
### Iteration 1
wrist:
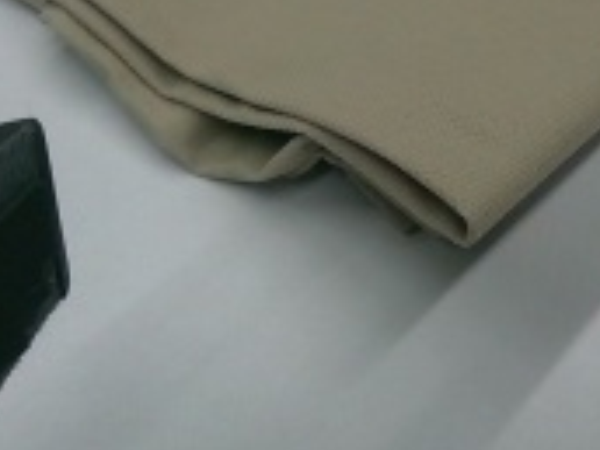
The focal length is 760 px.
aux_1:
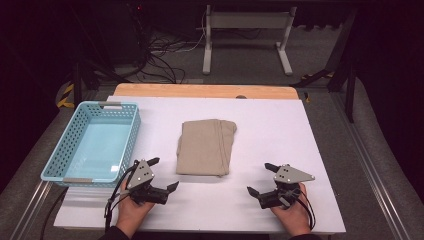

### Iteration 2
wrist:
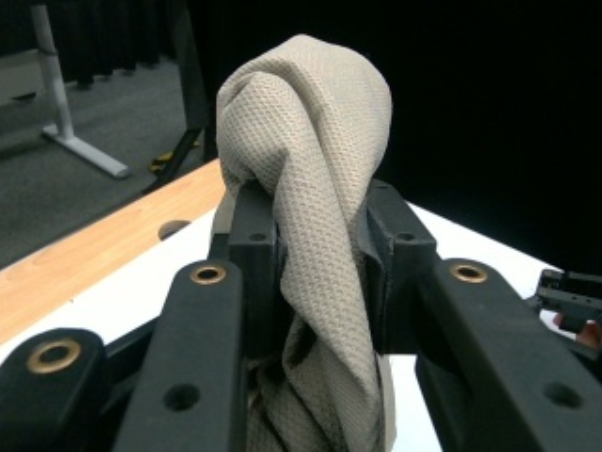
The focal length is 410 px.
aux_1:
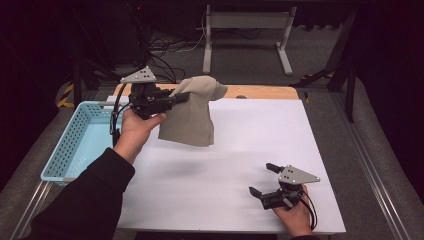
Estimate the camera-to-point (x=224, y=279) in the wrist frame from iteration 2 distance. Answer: 73 millimeters
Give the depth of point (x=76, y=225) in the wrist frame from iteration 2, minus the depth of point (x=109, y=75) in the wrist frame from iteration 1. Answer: 1192 millimeters
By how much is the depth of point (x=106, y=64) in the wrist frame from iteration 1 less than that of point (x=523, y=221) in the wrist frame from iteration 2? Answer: 601 millimeters
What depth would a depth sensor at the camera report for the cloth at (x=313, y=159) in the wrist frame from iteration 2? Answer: 94 millimeters
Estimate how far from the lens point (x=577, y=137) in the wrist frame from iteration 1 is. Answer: 140 millimeters
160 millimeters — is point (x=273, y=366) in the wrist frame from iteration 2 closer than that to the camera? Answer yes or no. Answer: Yes
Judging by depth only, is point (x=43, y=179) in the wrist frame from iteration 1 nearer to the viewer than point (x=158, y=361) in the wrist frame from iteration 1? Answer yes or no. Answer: Yes
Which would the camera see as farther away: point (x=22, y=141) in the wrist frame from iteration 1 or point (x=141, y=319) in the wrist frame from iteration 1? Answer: Point (x=141, y=319) in the wrist frame from iteration 1
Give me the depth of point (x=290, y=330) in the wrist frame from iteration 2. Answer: 91 millimeters
